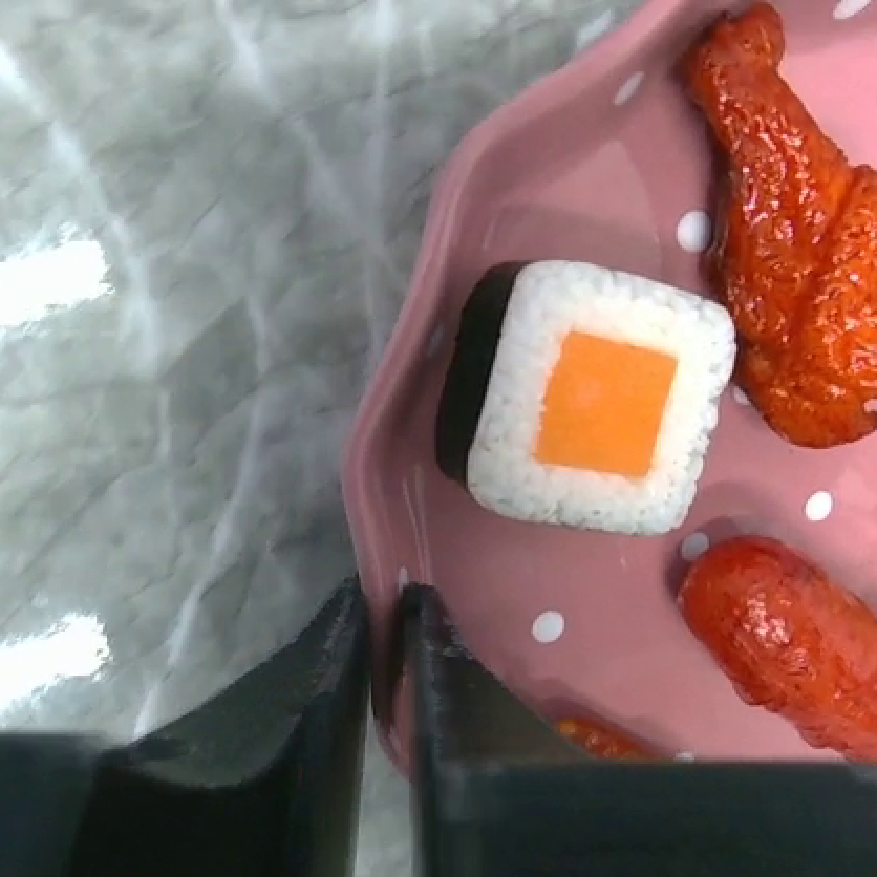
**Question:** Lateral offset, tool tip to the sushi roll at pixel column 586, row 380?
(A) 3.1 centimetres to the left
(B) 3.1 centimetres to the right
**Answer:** (B) 3.1 centimetres to the right

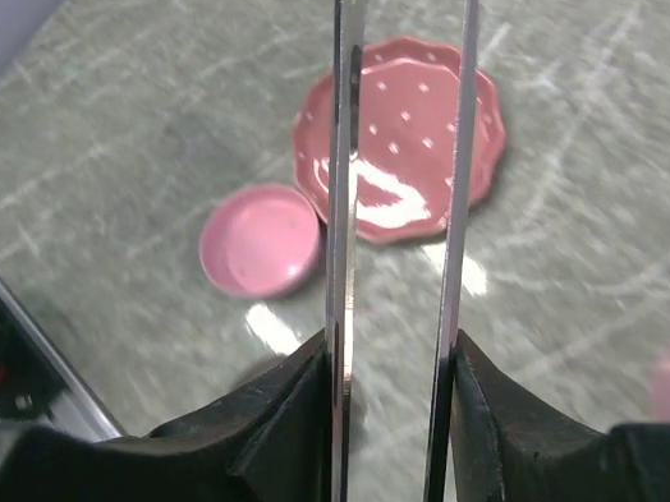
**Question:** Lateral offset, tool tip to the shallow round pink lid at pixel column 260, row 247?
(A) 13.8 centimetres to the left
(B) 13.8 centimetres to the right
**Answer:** (A) 13.8 centimetres to the left

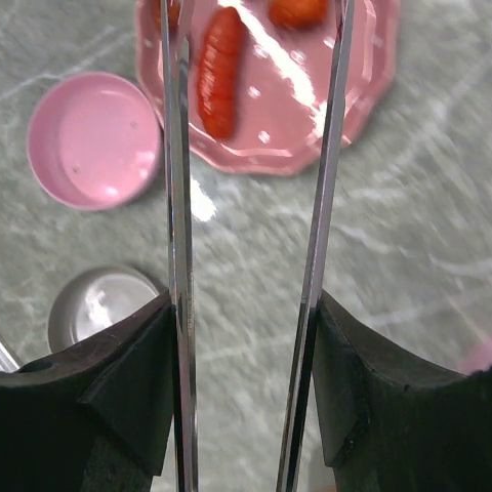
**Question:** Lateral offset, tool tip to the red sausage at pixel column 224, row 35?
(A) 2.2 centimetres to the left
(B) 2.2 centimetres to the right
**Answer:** (A) 2.2 centimetres to the left

